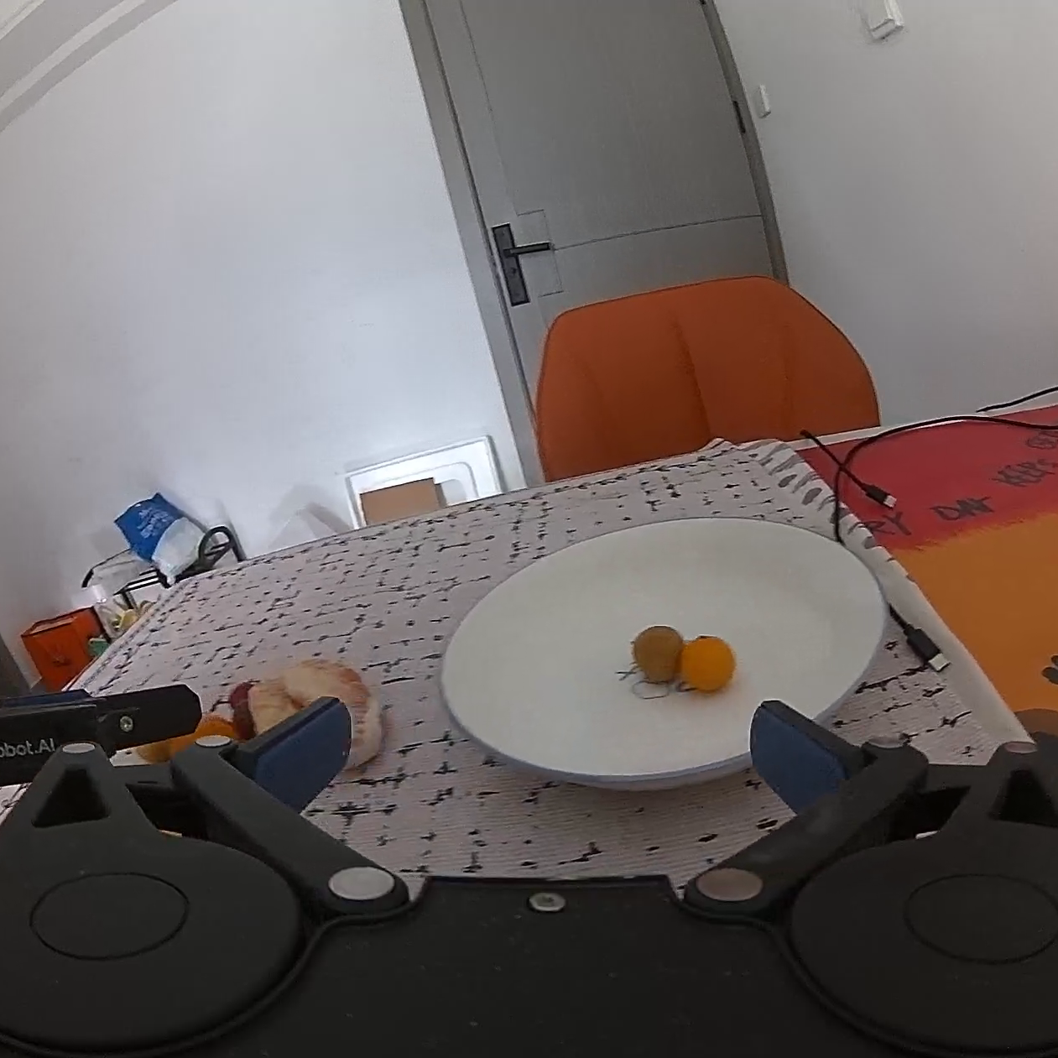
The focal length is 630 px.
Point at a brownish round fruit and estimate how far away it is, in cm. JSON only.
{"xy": [655, 652], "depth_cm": 28.3}
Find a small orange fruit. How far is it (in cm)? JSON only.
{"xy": [709, 664], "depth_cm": 26.6}
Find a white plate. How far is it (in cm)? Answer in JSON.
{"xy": [544, 622], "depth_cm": 34.2}
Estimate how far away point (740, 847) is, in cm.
20.0
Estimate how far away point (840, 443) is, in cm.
55.4
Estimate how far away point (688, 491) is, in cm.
50.2
